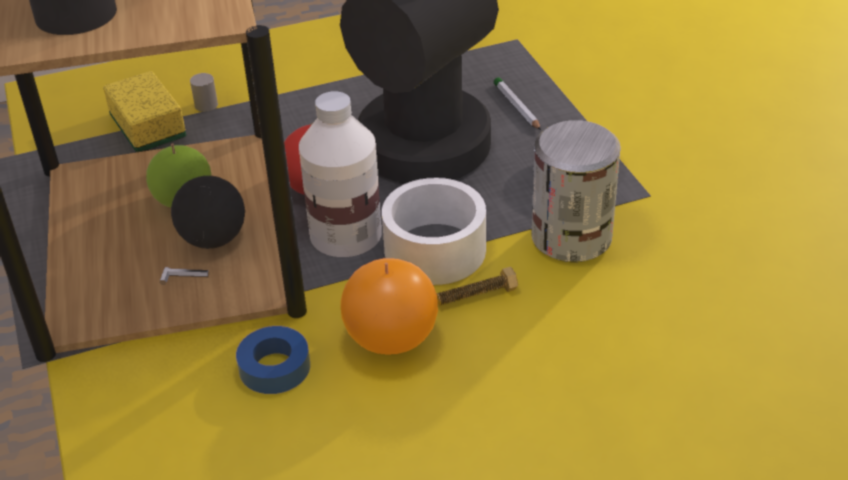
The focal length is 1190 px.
Q: Of the two, the pencil at <516, 102> and the ball at <208, 212>, which is closest to the camera?
A: The ball is closer to the camera.
Q: Of the two, the cylinder at <203, 92> and pixel <767, 436>, which is closest to the camera?
A: Pixel <767, 436> is closer to the camera.
Q: Of the two, pixel <270, 336> and pixel <439, 176>, which is closest to the camera?
A: Pixel <270, 336> is closer to the camera.
Q: Of the two, pixel <446, 301> and pixel <624, 136>, which is closest to the camera?
A: Pixel <446, 301> is closer to the camera.
Q: Estimate the real-world distance between the ball at <208, 212> and the pencil at <516, 102>.
A: Around 37.5 centimeters, point to point.
Q: Find the depth of pixel <362, 275>.
A: I'd say 96.9 centimeters.
